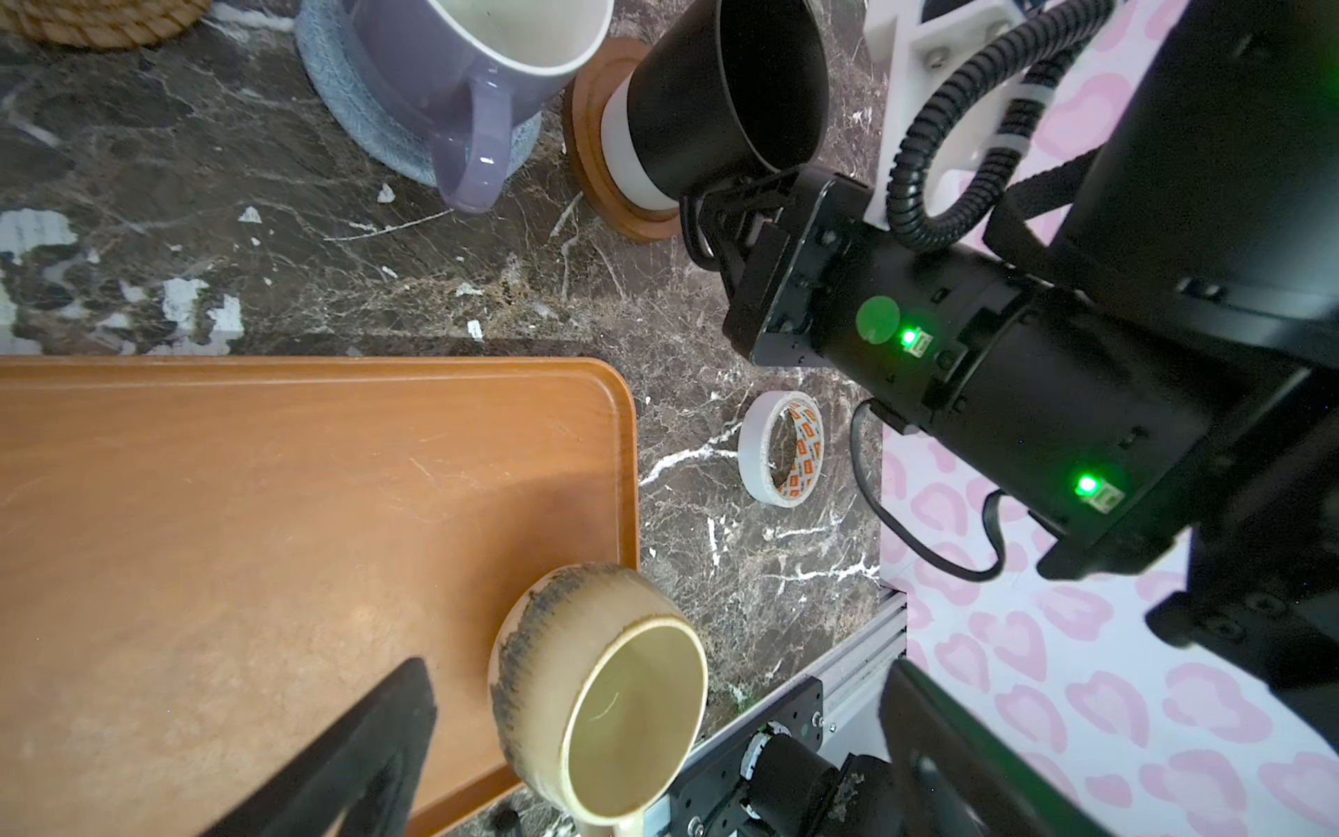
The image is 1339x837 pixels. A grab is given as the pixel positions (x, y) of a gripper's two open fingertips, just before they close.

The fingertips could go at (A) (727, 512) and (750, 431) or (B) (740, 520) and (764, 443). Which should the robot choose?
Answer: B

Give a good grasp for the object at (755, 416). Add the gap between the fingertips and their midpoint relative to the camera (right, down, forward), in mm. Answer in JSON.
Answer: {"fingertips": [[783, 430], [788, 372]], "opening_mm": 48, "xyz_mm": [119, -13, 416]}

